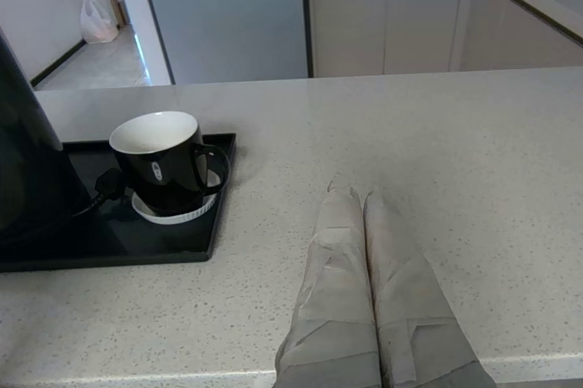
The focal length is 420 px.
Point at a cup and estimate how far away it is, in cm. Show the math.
Pixel: (154, 141)
Edge pixels: (133, 188), (200, 132)
Apparent size = sqrt((200 - 133)^2 + (188 - 132)^2) = 87 px
Physical size ≈ 9.0 cm
Distance = focal length * physical size / apparent size = 420 * 9.0 / 87 = 43.4 cm
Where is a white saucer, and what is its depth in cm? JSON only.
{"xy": [180, 218], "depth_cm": 44.2}
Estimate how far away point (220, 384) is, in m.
0.329
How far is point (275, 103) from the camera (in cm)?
63.7
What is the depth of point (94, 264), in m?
0.399
